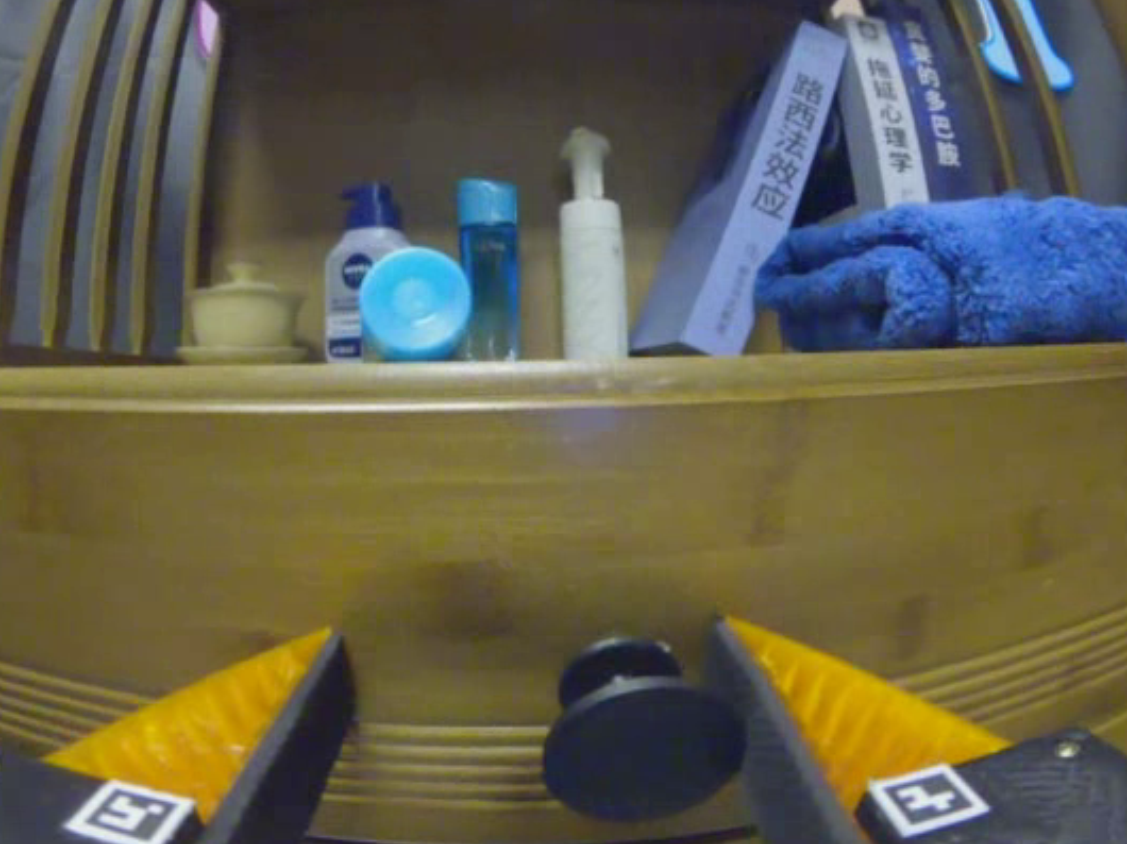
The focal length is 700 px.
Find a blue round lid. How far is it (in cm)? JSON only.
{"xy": [413, 285], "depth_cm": 19.1}
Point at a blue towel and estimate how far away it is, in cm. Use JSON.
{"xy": [989, 268], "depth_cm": 17.4}
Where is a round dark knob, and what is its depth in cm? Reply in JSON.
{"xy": [641, 753], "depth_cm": 11.6}
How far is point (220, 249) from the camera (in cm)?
50.5
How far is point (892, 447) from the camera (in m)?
0.154
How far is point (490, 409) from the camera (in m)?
0.151
